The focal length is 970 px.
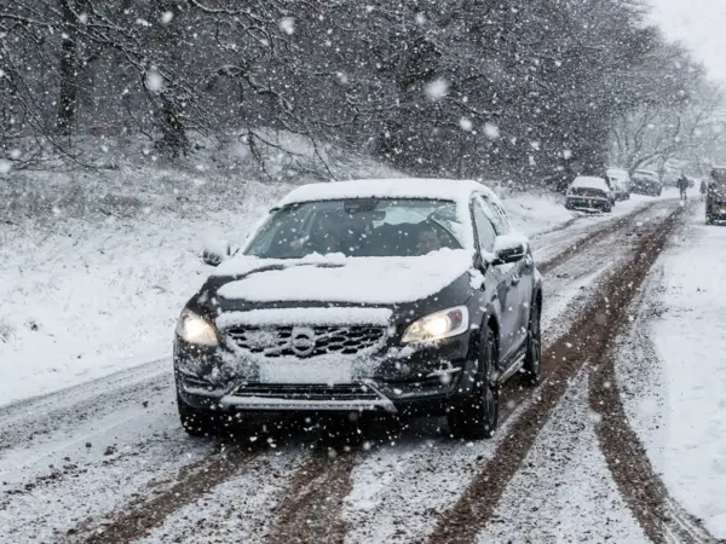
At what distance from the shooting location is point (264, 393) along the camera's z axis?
571 centimetres

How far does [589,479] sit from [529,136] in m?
30.7

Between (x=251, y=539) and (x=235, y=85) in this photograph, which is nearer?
(x=251, y=539)

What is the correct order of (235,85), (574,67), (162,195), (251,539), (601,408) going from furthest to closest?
1. (574,67)
2. (162,195)
3. (235,85)
4. (601,408)
5. (251,539)

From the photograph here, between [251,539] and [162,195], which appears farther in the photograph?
[162,195]

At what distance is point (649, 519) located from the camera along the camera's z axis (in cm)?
471

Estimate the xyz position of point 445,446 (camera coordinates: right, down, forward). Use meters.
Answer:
(0.52, 1.10, 6.12)

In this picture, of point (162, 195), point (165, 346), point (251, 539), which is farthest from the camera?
point (162, 195)

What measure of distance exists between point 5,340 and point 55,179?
1082 cm

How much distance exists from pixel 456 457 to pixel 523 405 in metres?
1.83

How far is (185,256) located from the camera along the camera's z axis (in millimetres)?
17122

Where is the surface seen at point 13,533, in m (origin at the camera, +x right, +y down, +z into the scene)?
(-1.60, 1.20, 4.44)

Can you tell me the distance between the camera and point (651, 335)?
11208 mm

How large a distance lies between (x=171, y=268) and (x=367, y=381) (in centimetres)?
1075

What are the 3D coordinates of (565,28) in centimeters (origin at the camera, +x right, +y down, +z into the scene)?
(746, -898, 3589)

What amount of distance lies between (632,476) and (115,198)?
53.6 feet

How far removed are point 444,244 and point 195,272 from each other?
31.4 feet

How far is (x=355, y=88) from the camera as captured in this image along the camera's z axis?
20156 millimetres

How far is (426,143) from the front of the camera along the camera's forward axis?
29919 mm

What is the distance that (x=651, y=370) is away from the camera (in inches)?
355

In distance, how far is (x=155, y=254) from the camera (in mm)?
16900

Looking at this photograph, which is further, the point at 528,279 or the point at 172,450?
the point at 528,279

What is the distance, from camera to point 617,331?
1162 cm
